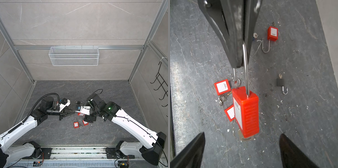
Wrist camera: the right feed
Where is the bare steel shackle located at x=245, y=65 left-right relative to the gripper fingers, and how far? Tell me briefly.
Roughly 4 millimeters right for the bare steel shackle located at x=245, y=65.
What move in the gripper's own frame would carry the fingertips to the ribbed red plastic padlock located at x=247, y=112? Tell me briefly.
Looks like 7 millimeters right, 18 millimeters up and 15 millimeters forward.
What advance is still needed to bring the fingertips level with the bare steel shackle located at x=245, y=65? Tell me briefly.
About 27 millimeters, forward only.
